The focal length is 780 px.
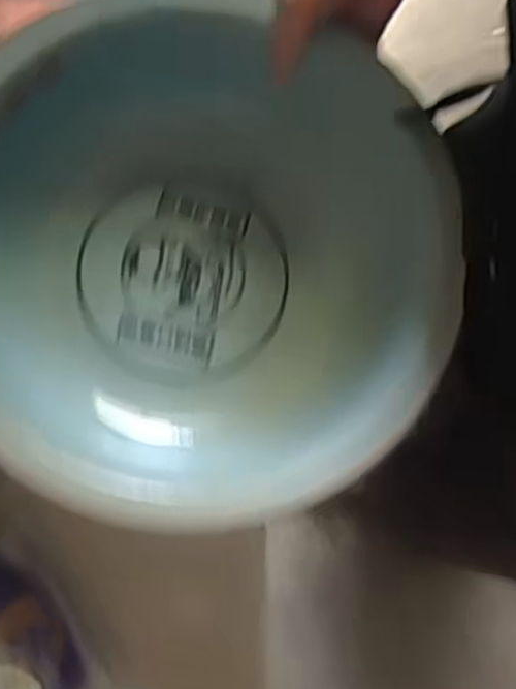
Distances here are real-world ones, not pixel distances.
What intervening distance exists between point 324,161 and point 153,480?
23.2cm

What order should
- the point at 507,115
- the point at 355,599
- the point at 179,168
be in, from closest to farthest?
the point at 507,115, the point at 179,168, the point at 355,599

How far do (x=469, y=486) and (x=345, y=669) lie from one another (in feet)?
2.513

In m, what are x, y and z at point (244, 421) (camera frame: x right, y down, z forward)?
(-0.010, 0.044, 0.481)

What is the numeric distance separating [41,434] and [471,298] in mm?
242

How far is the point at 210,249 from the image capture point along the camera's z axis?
51.9cm

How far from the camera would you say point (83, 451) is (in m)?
0.427

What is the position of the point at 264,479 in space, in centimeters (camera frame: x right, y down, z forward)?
(0.2, 6.9, 43.3)

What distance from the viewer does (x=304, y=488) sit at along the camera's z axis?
42.4cm

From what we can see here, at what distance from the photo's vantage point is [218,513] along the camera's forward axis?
0.414 metres

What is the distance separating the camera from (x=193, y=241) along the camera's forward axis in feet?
1.693

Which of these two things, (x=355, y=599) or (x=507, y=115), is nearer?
(x=507, y=115)

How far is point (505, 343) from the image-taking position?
17.26 inches

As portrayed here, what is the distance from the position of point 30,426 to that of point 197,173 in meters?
0.194

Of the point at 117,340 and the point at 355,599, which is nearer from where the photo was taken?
the point at 117,340

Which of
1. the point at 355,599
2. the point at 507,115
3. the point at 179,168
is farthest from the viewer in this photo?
the point at 355,599

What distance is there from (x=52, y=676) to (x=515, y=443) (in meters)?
0.290

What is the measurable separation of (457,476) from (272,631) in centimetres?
74.8

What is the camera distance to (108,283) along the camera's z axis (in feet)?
1.651

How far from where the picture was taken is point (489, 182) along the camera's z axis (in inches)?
15.92

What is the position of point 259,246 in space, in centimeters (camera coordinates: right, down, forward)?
(0.0, -6.9, 53.2)

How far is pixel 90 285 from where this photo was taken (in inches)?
19.66

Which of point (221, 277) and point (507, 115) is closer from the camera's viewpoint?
point (507, 115)
